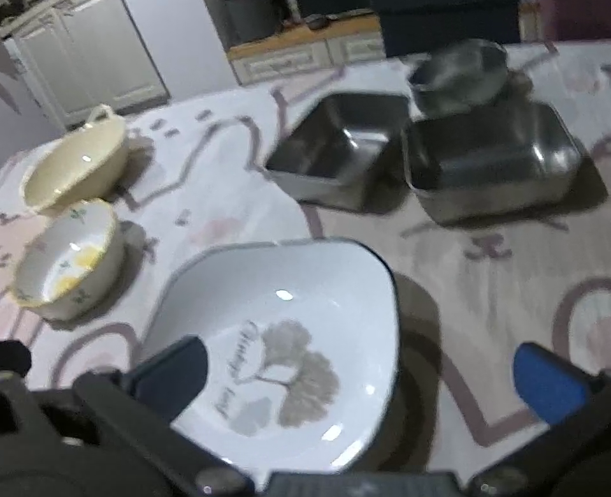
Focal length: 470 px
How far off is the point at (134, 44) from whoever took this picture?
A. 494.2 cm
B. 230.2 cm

B

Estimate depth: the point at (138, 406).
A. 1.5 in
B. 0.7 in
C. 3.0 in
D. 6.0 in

C

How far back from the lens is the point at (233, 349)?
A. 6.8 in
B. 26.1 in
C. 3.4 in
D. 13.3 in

D

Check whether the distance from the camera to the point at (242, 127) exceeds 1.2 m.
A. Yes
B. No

B

